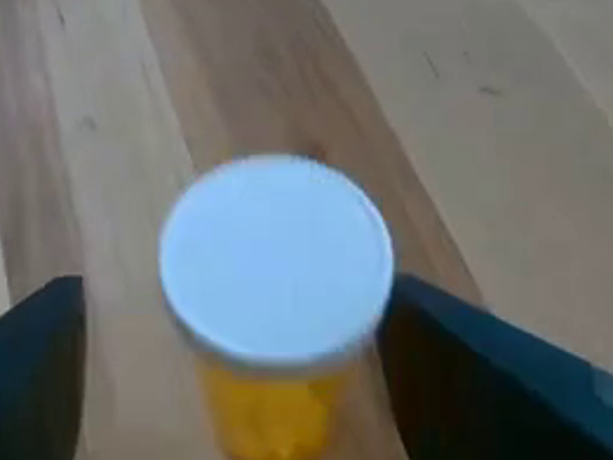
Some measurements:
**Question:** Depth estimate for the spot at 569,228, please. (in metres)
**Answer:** I'd estimate 0.16 metres.

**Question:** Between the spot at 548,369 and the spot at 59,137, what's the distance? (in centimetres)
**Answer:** Best guess: 12 centimetres.

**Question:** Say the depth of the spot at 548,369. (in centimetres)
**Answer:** 8 centimetres.

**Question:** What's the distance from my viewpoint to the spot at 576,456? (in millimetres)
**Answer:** Estimated at 70 millimetres.

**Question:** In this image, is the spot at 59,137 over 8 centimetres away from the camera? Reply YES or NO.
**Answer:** YES.

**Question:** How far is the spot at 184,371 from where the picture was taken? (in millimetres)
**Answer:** Its depth is about 141 millimetres.

